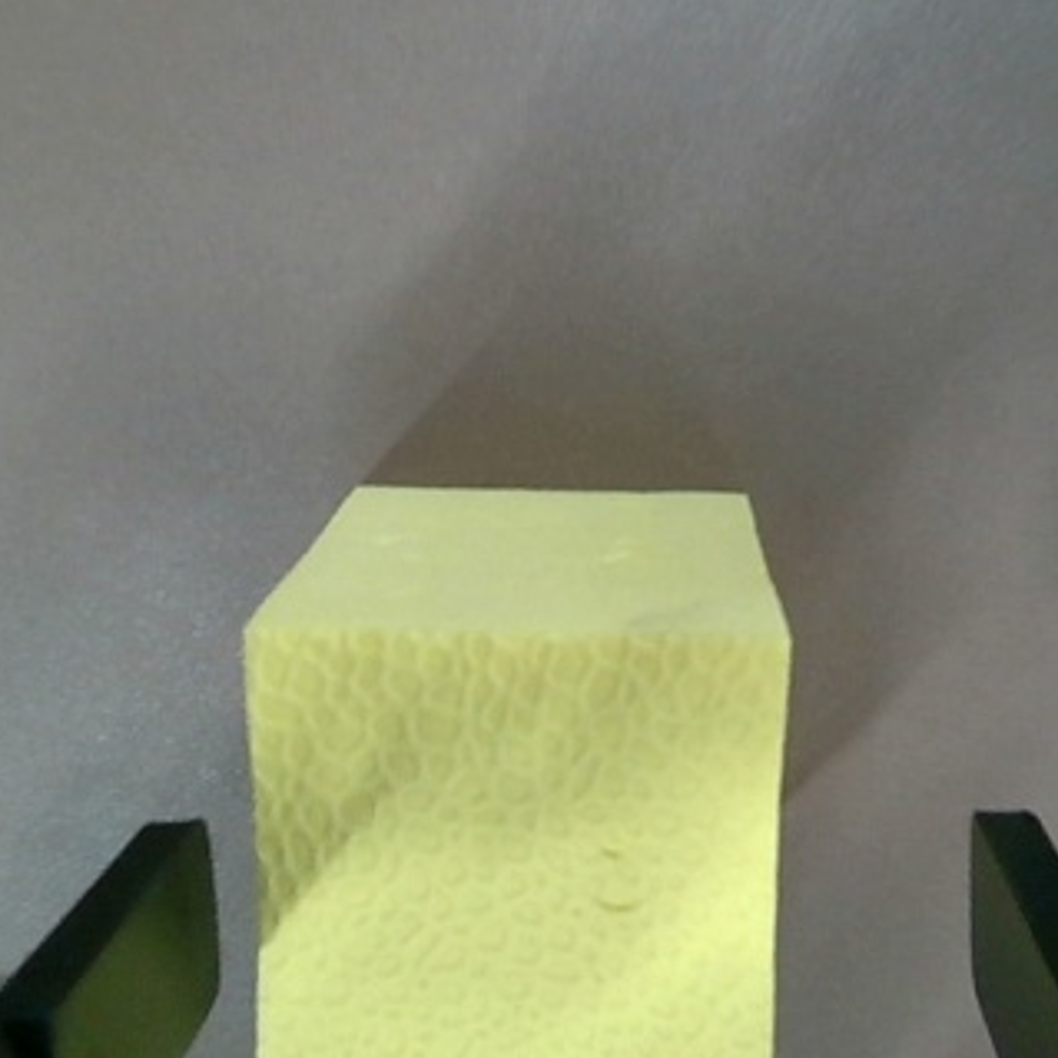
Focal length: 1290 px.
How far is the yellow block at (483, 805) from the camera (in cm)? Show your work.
Actual size ≈ 5.7 cm
Edges: (257, 802), (778, 811)
Size in the image = √((778 − 257)² + (811 − 802)²) = 521 px
Depth = focal length × actual size / size in the image = 1290 × 5.7 / 521 = 14.1 cm
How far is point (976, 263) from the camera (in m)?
0.19
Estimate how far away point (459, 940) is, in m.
0.14
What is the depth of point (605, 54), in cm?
18.9
